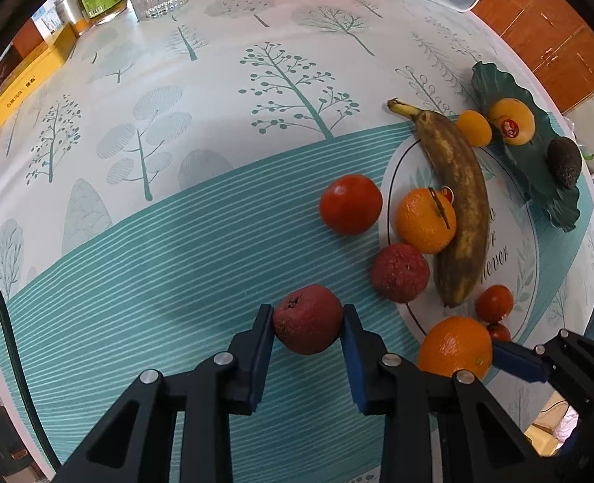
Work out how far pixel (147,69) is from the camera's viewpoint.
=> approx. 16.4 cm
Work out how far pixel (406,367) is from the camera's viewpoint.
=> approx. 7.0 cm
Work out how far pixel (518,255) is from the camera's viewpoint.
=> approx. 16.7 cm
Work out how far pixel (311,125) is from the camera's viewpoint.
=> approx. 16.4 cm
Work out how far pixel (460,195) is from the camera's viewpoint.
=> approx. 13.7 cm
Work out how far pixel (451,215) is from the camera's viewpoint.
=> approx. 12.8 cm
